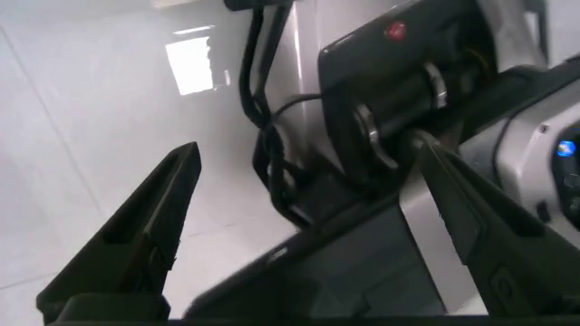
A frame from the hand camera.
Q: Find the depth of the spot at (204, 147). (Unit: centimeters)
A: I'd estimate 65.1 cm.
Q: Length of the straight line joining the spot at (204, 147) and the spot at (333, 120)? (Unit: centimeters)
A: 30.9 cm or so.
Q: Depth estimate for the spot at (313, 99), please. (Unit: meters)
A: 0.453 m.
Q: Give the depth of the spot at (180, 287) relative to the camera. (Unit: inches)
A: It's about 32.8 in away.
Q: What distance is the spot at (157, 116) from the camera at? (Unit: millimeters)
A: It's 618 mm away.
